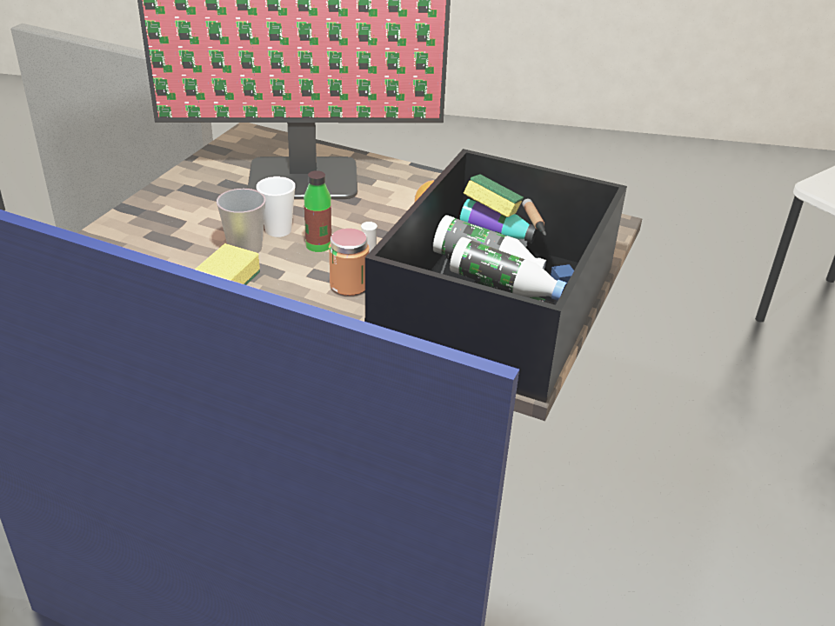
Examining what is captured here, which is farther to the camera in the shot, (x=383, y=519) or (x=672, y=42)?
(x=672, y=42)

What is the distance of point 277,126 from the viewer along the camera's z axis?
12.395ft

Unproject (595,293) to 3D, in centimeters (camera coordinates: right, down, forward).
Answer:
(30.1, -3.3, 155.4)

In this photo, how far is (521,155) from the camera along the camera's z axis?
365.3cm

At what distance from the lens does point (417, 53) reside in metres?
1.745

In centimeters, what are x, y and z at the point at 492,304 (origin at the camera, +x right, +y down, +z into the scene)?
(10.7, -1.2, 130.6)

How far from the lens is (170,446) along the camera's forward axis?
1.365 meters

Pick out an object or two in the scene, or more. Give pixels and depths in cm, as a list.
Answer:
- sponge (493, 196): 153.7 cm
- cup (277, 205): 166.0 cm

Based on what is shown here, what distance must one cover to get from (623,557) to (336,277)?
100.2 cm

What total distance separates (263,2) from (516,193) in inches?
22.65

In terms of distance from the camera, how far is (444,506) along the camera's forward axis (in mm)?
1179

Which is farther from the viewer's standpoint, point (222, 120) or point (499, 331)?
point (222, 120)

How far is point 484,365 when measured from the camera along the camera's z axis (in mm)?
1032

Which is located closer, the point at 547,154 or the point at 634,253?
the point at 634,253

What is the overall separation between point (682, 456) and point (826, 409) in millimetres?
481

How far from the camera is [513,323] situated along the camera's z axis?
131.0cm

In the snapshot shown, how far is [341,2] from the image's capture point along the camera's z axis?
167.6 cm

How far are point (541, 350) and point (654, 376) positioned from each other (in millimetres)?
1362
